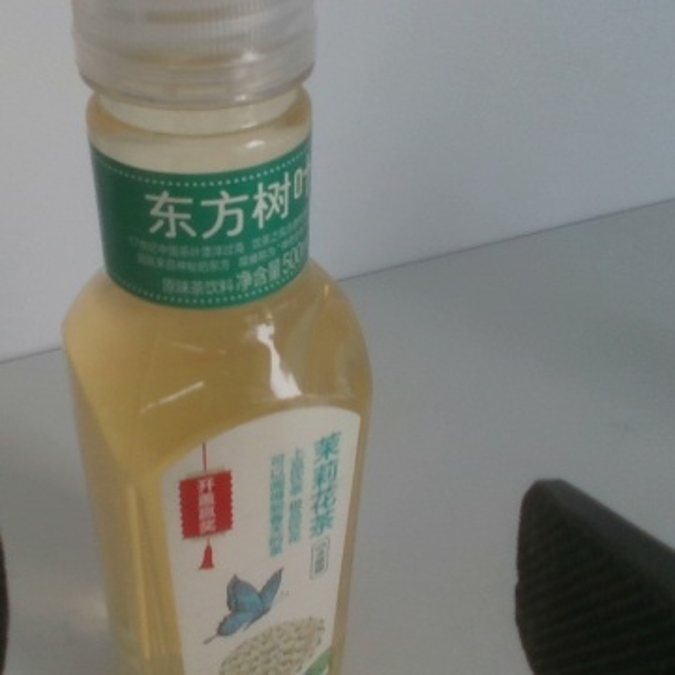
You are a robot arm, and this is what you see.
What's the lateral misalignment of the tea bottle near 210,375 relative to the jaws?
10 millimetres to the left

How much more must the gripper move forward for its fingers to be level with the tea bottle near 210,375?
approx. 50 millimetres

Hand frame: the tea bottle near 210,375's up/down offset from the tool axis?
6 millimetres up

